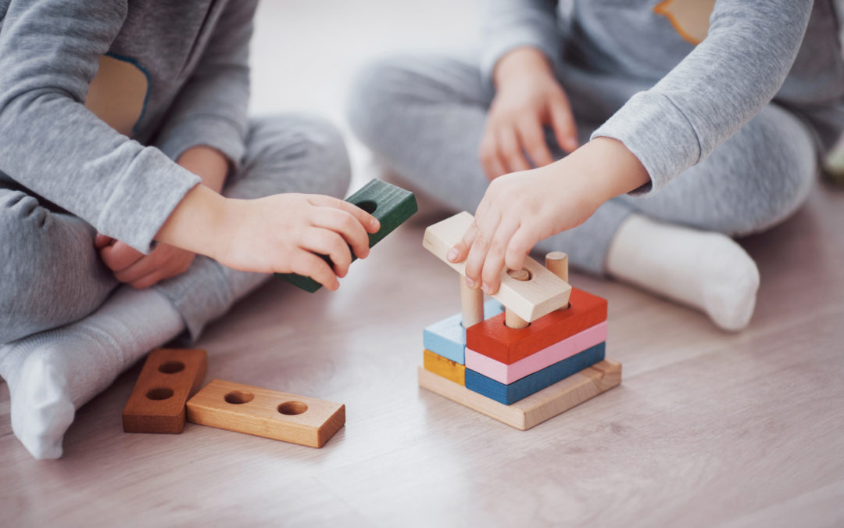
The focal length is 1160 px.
The real width of the white sock near (688, 268) is roughly 5.9 centimeters.
Edge to edge, the wooden toy stacking set spans 12.1 centimeters.
The actual length of the brown wooden block with holes near (266, 413) is close to 10.5 centimeters.
As for the white sock near (688, 268) and the wooden base plate, the farther away is the white sock.
